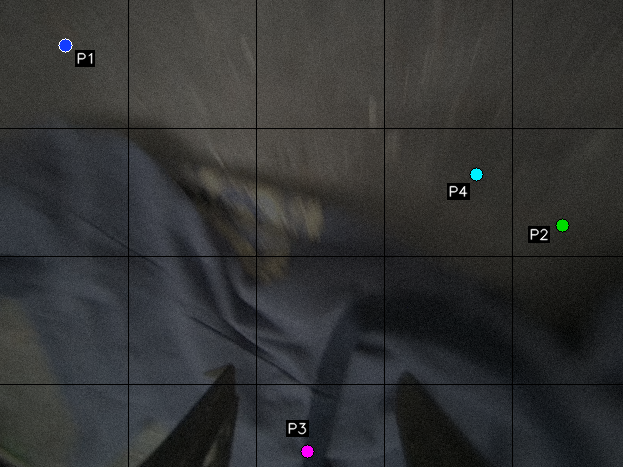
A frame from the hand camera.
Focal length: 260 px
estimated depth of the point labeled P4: 16.4 cm
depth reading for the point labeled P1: 28.0 cm
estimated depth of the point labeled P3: 19.0 cm
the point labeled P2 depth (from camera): 15.0 cm
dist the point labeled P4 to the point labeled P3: 21.4 cm
